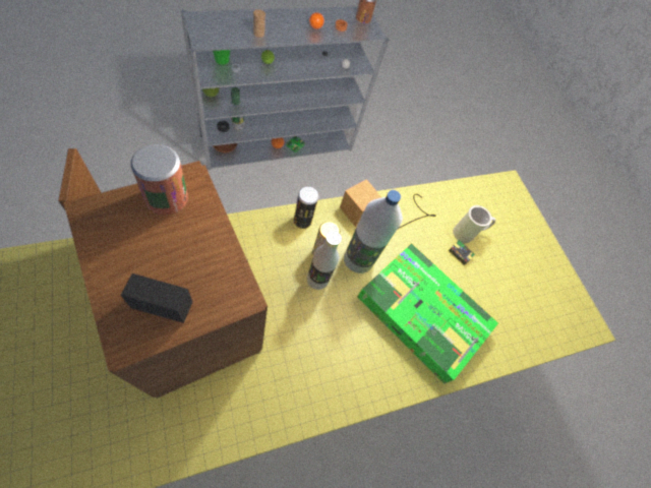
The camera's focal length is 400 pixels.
the box seen at column 157, row 298 depth value: 58.8 cm
pixel column 572, row 416–the can seen at column 305, row 207 distance: 176.0 cm
range to the bottle seen at column 373, row 233: 90.3 cm
